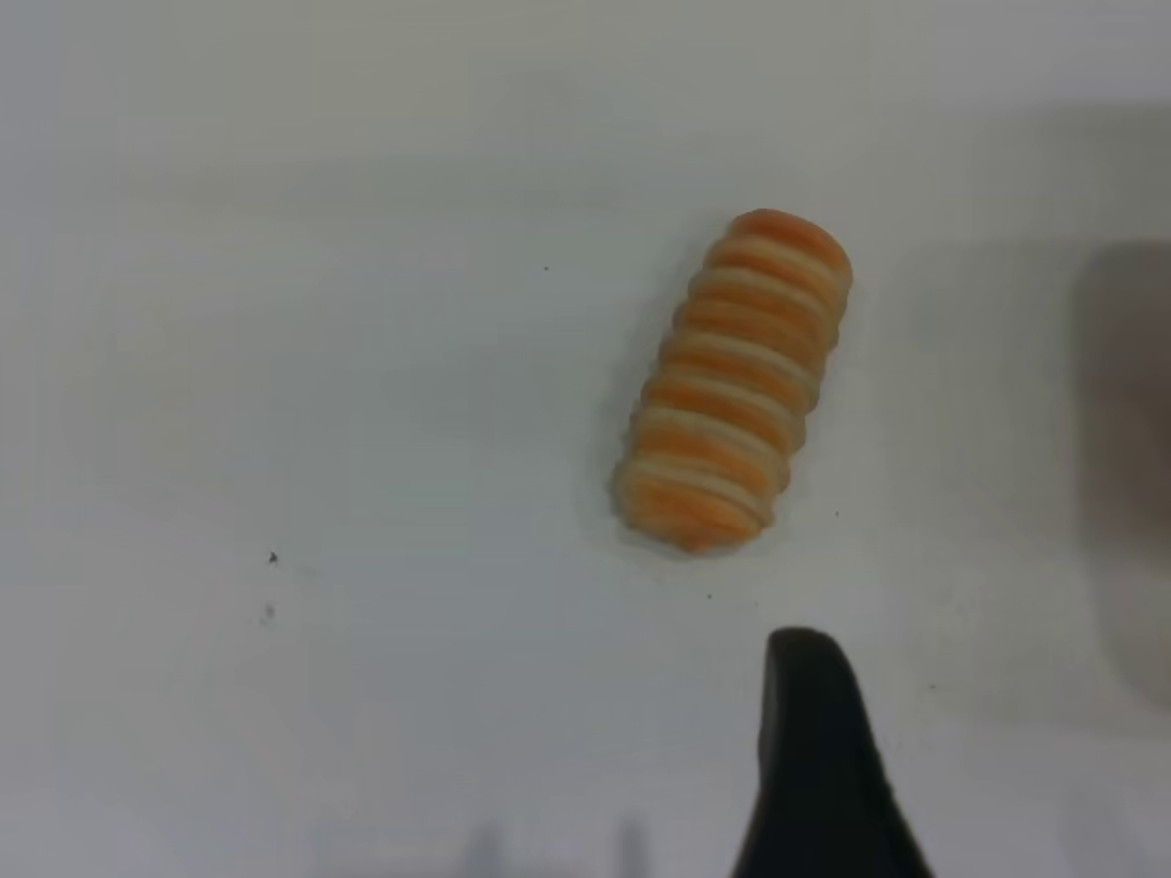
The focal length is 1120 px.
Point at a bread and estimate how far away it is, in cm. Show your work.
Pixel: (729, 394)
Opposite edges: (673, 543), (800, 219)
Apparent size = sqrt((800 - 673)**2 + (543 - 219)**2) = 348 px
Physical size ~ 12.7 cm
Depth = focal length * physical size / apparent size = 1120 * 12.7 / 348 = 40.9 cm
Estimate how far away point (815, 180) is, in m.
0.482
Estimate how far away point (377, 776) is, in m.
0.367
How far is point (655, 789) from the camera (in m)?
0.370
